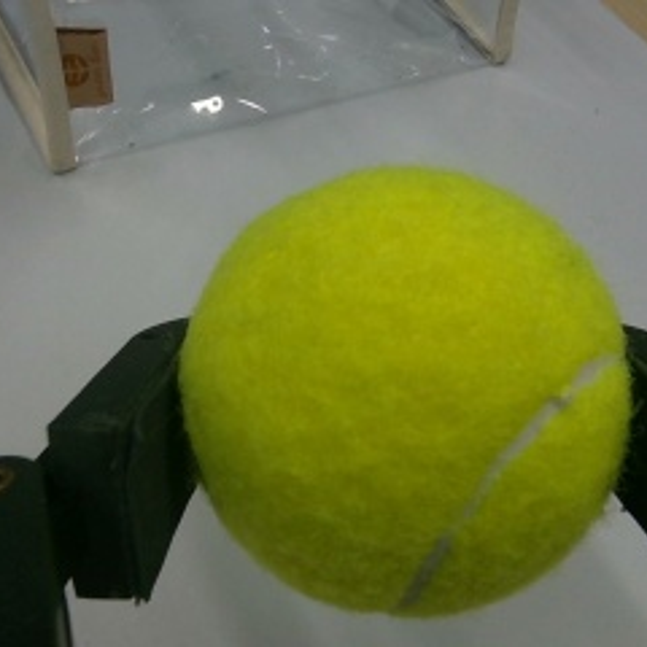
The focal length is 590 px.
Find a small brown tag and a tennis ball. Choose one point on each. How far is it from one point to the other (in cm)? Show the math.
Small brown tag: pixel (84, 55), depth ~ 21.0 cm
Tennis ball: pixel (405, 384), depth ~ 6.6 cm
Offset in the image plane ~ 14.5 cm
Depth offset = 21.0 - 6.6 = 14.4 cm
Straight-line distance = sqrt(offset in the image plane**2 + depth offset**2) = sqrt(14.5**2 + 14.4**2) = 20.4 cm
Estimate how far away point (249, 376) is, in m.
0.072
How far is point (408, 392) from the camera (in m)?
0.066
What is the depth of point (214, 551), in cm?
17.6
